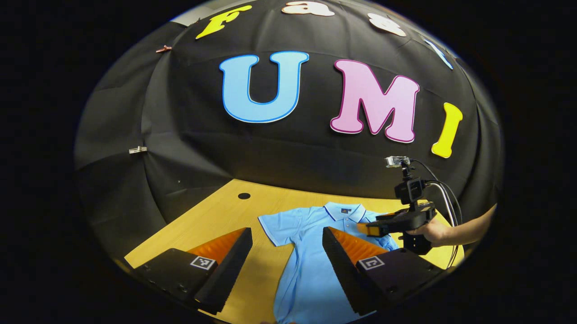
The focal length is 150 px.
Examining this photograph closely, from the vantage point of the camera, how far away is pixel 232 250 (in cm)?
9.2

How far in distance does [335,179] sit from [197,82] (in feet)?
2.488

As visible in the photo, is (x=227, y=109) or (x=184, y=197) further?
(x=184, y=197)

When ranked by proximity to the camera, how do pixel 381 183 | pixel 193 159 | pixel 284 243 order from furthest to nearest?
pixel 193 159 > pixel 381 183 > pixel 284 243

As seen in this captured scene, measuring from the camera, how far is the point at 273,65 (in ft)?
1.266

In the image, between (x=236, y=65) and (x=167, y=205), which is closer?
(x=236, y=65)

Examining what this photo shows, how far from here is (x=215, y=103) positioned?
18.68 inches

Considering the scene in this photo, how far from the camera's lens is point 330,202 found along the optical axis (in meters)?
0.516

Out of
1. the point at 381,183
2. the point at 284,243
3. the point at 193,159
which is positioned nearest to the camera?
the point at 284,243

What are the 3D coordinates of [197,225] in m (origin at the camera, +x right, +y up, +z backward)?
(-0.281, -0.217, -0.353)

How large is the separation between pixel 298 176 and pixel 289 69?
46.5cm

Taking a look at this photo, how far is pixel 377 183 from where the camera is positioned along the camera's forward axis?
50.4 centimetres

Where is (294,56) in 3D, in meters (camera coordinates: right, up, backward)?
(0.024, 0.420, -0.361)

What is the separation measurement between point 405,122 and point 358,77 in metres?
0.247

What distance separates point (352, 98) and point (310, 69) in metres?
0.180

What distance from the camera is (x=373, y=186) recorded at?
51.9 centimetres

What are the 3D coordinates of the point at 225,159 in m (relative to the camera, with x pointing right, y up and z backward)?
(-0.276, 0.027, -0.607)

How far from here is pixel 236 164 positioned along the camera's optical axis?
61.4 centimetres

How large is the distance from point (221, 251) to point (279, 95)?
0.486m

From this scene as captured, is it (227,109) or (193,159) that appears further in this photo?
(193,159)

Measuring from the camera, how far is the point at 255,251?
30.1cm

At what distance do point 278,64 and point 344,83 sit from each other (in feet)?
0.768

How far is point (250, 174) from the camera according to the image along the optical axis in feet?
2.055
